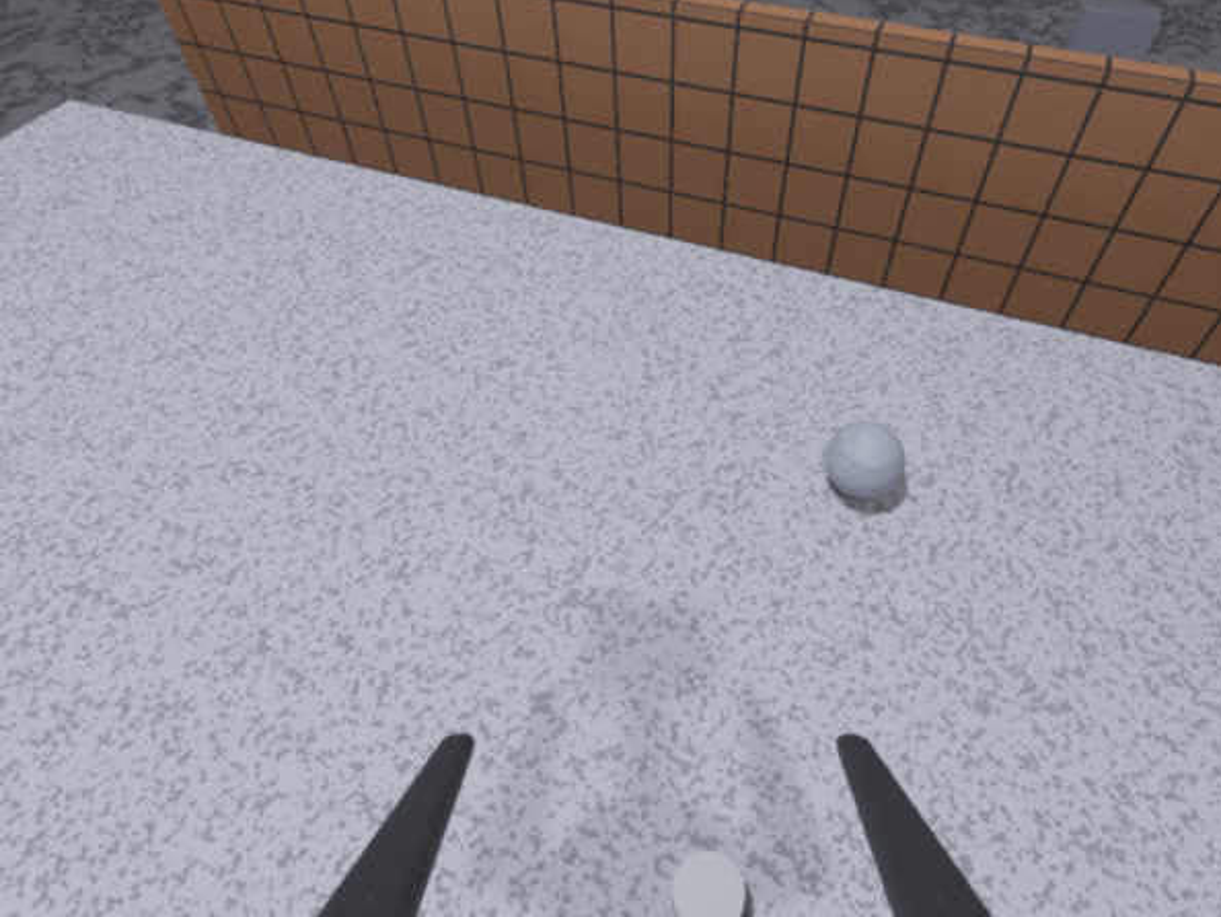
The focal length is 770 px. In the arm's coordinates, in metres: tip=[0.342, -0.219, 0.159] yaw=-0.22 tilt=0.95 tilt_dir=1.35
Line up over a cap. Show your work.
Cap: at (708, 887)
Where the gripper would land if lowered vertically: (656, 911)
Gap right in the picture ~ 0.019 m
Gap up in the picture ~ 0.004 m
Picture right, in the arm's axes = (cos(yaw), sin(yaw)) = (cos(-0.22), sin(-0.22)) = (0.976, -0.218)
Picture up, in the arm's axes = (-sin(yaw), cos(yaw)) = (0.218, 0.976)
Move = gap right * picture right + gap up * picture up = 0.019 * (0.976, -0.218) + 0.004 * (0.218, 0.976) = (0.019, 0.000) m
Target = tip + move = (0.342, -0.219) + (0.019, 0.000) = (0.361, -0.219) m
Length of the move = sqrt(0.019**2 + 0.000**2) = 0.019 m
Lined up to begin with (within 0.02 m)? 0.019 < 0.02, so yes
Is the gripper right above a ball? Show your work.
Ball: at (864, 459)
Where the gripper would land if lowered vertically: (656, 911)
Gap right in the picture ~ 0.102 m
Gap up in the picture ~ 0.183 m
Picture right, in the arm's axes = (cos(yaw), sin(yaw)) = (cos(-0.22), sin(-0.22)) = (0.976, -0.218)
Picture up, in the arm's axes = (-sin(yaw), cos(yaw)) = (0.218, 0.976)
Move = gap right * picture right + gap up * picture up = 0.102 * (0.976, -0.218) + 0.183 * (0.218, 0.976) = (0.139, 0.156) m
Target = tip + move = (0.342, -0.219) + (0.139, 0.156) = (0.481, -0.063) m
Length of the move = sqrt(0.139**2 + 0.156**2) = 0.209 m
Lined up (within 0.02 m)? 0.209 >= 0.02, so no
